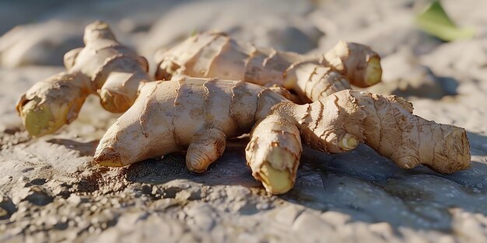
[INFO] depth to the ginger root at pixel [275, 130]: 294 millimetres
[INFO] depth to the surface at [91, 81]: 361 millimetres
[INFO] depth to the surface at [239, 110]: 318 millimetres
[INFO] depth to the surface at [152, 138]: 311 millimetres
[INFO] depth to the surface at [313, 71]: 346 millimetres
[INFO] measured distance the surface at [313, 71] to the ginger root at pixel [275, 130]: 61 millimetres
